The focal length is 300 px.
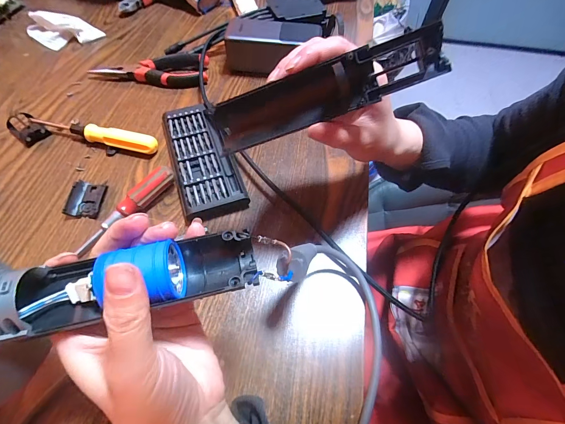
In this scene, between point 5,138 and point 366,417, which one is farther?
point 5,138

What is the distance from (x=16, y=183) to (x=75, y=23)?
0.955ft

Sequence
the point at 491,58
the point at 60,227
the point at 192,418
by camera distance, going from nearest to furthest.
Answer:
the point at 192,418, the point at 60,227, the point at 491,58

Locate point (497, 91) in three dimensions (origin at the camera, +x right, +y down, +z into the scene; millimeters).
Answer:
(1076, -606, 1512)

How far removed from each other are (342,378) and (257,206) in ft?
0.58

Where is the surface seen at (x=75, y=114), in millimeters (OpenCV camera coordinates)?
(-261, -122, 380)

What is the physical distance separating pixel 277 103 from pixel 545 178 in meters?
0.21

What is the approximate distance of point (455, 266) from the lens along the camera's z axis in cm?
41.9

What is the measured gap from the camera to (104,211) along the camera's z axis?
31.0 cm

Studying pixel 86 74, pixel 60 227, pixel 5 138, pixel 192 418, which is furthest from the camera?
pixel 86 74

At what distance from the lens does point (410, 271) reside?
440 mm

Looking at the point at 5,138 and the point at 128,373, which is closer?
the point at 128,373

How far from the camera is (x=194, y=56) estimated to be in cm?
43.1

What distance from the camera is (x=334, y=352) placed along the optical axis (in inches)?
9.81

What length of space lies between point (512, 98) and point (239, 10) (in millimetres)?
1596

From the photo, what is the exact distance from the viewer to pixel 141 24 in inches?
19.27

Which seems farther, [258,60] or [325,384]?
[258,60]

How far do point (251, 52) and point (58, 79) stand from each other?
0.27 meters

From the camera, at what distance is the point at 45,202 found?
1.028ft

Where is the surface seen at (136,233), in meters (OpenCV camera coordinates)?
(-0.076, 0.011, 0.157)

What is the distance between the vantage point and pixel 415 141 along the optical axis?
10.85 inches

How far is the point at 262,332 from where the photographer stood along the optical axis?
0.25 metres

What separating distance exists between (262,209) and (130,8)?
443 millimetres
